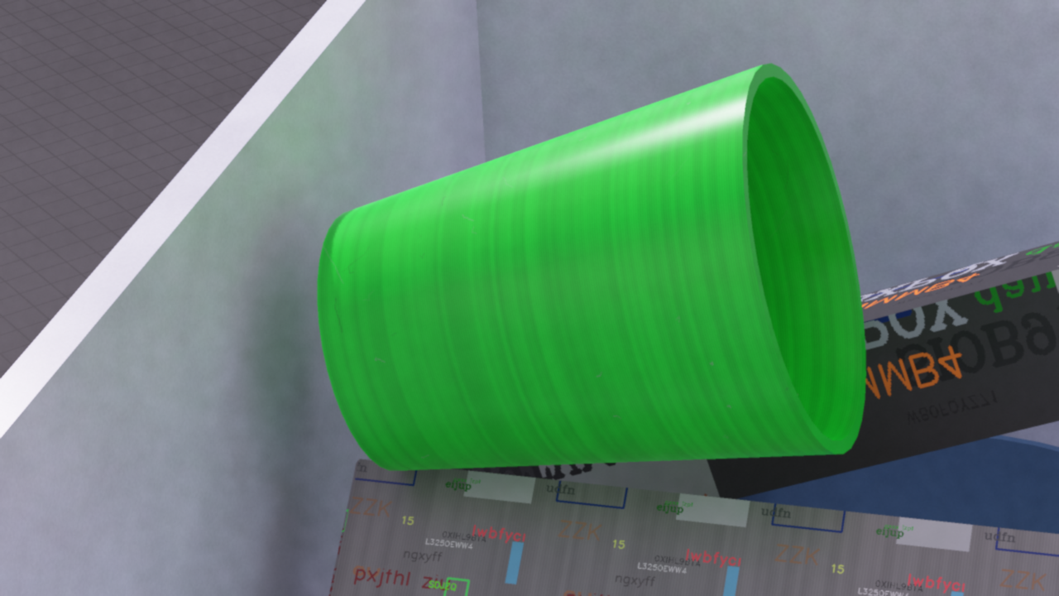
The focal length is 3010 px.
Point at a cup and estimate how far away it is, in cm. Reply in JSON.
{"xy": [607, 295], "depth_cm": 63.6}
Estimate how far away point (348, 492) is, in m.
0.763
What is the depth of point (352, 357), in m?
0.665
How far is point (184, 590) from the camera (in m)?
0.658
